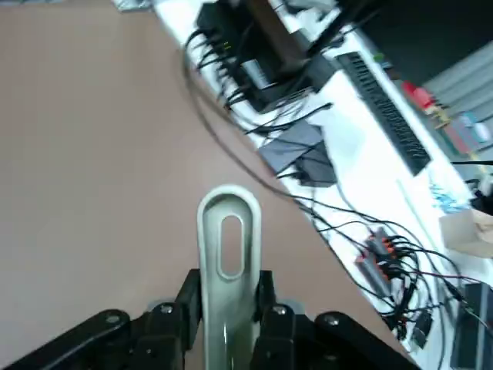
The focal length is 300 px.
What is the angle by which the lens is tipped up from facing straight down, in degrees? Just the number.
37
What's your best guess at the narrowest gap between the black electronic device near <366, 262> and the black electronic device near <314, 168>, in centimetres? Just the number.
16
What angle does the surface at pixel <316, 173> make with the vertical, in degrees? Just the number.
80
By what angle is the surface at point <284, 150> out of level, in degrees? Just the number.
26
